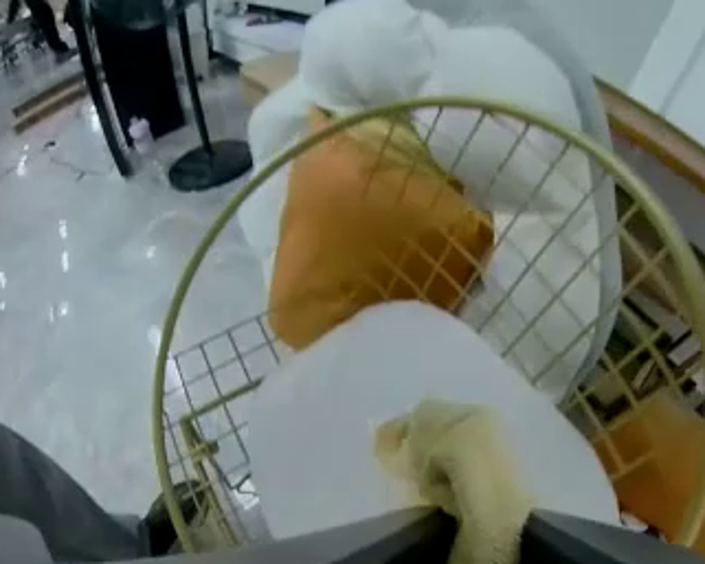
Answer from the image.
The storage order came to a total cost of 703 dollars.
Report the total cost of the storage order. The storage order cost 703 dollars in total.
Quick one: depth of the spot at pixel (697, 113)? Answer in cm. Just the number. 49.3
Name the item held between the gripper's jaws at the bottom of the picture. It is a piece of soft, pale yellow fabric, perhaps a cloth or part of a plush item.
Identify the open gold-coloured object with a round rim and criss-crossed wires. A wire basket
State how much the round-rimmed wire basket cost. The photo doesn't show what the basket cost, so I can't tell.
